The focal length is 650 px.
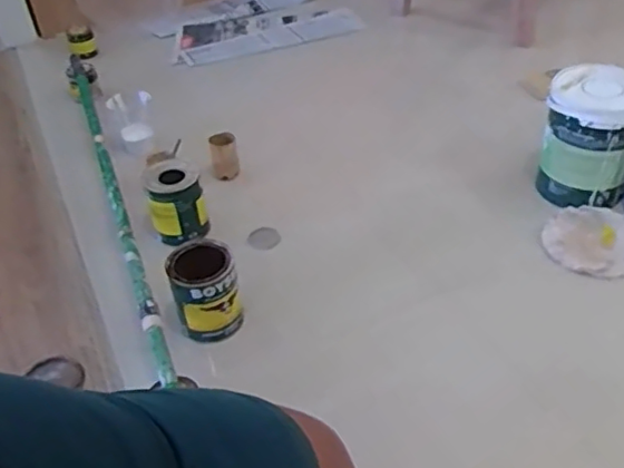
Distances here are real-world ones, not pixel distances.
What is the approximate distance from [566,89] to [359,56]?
82.3cm

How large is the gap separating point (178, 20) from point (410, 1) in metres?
0.697

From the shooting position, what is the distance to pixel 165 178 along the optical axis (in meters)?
1.188

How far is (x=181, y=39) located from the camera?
6.351 feet

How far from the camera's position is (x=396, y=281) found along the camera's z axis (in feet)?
3.852

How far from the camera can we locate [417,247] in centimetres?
122.2

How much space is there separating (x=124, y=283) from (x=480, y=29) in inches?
54.15

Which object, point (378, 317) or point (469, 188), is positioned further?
point (469, 188)

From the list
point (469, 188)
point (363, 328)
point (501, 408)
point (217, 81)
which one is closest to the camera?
point (501, 408)

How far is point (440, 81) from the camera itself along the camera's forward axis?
1.904m

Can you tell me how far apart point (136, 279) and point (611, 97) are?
858 mm

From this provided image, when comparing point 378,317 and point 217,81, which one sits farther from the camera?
point 217,81

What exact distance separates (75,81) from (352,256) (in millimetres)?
931

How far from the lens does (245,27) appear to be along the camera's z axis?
1.968m

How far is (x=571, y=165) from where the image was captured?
1.189 metres

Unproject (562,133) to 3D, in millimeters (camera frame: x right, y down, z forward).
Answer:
(443, -178, 1152)

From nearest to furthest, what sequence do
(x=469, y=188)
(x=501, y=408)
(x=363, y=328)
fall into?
(x=501, y=408) < (x=363, y=328) < (x=469, y=188)

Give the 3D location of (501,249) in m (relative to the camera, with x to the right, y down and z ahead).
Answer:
(0.347, 0.028, 1.191)

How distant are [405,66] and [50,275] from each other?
1.152 metres

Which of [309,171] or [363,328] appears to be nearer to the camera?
[363,328]

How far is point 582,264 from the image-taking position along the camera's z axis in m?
1.106

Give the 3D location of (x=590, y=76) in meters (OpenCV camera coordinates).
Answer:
(0.501, -0.284, 1.172)

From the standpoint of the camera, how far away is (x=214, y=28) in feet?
6.474
